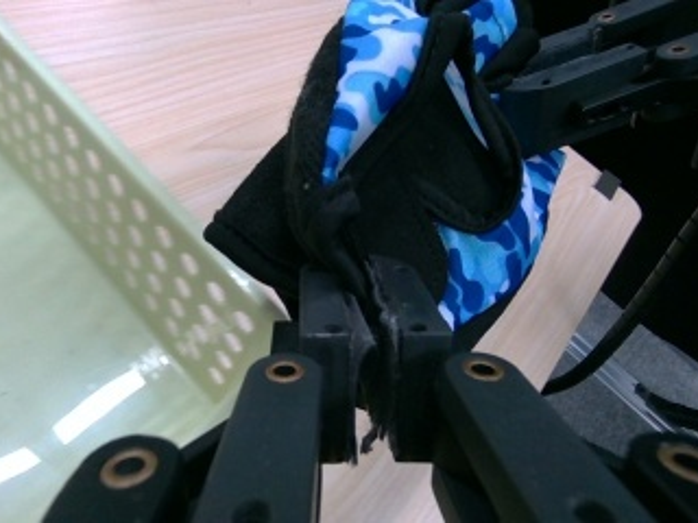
The depth of the basket wall at (103, 205) is 19.3 centimeters.
The estimated depth of the surface at (596, 77) from the camera is 13.9 centimeters.
In this photo, of the surface at (496, 349) and the surface at (596, 428), the more distant one is the surface at (596, 428).
The surface at (581, 421) lies at roughly 124.4 centimeters from the camera.
The segment joining the surface at (596, 77) and the basket wall at (103, 205) has a length of 18.5 centimeters.
Of the surface at (640, 397) and the surface at (203, 112), nearest the camera position is the surface at (203, 112).
The camera is separated from the surface at (491, 86) by 14.5 centimeters.
